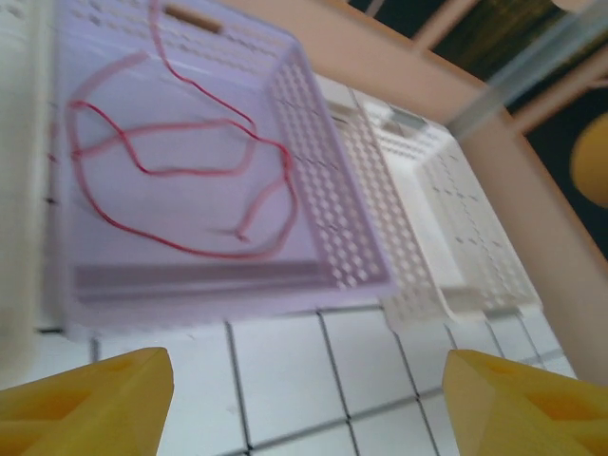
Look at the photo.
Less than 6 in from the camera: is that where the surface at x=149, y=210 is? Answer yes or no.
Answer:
No.
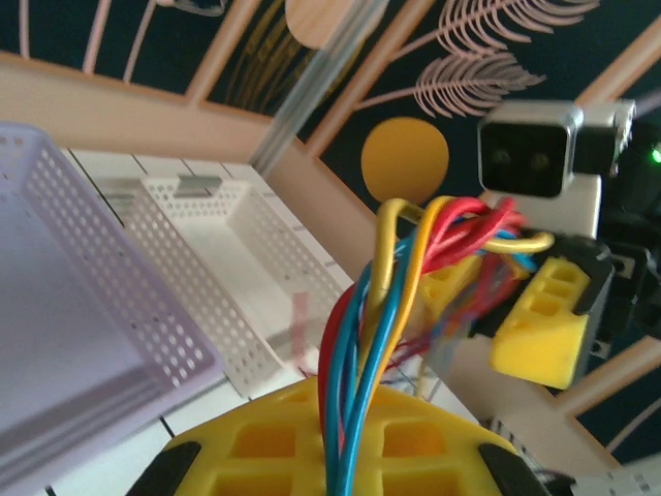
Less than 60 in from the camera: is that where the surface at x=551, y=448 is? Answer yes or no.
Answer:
Yes.
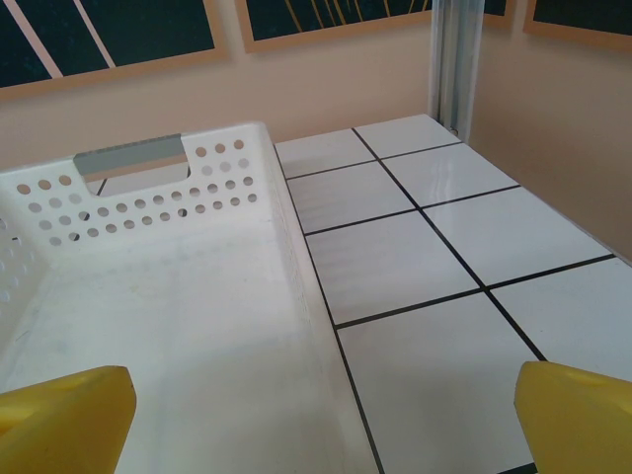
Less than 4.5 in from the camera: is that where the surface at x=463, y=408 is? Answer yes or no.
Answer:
No.
